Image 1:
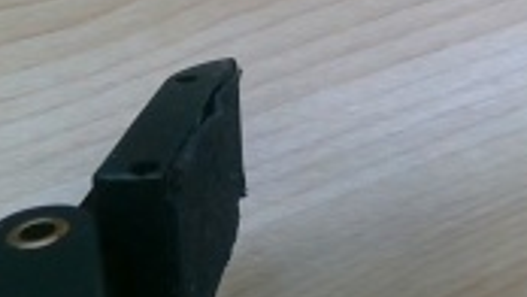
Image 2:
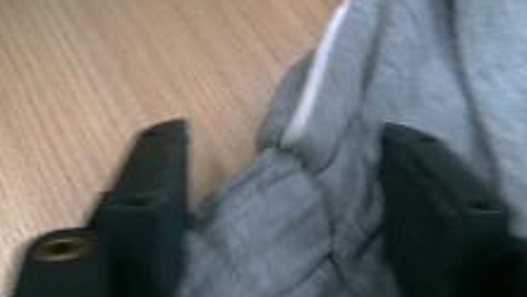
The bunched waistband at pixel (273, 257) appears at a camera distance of 3.6 in.
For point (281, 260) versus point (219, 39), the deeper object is point (219, 39).
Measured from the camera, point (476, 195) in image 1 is 5.1 in away.
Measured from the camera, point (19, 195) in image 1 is 5.1 in away.
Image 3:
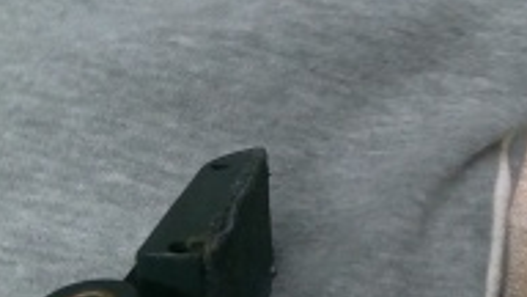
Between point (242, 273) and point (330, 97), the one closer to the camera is point (242, 273).
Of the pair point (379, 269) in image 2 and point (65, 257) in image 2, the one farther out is point (379, 269) in image 2.
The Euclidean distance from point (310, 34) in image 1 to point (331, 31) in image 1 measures 0.2 in.
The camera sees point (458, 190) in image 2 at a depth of 3.0 in.
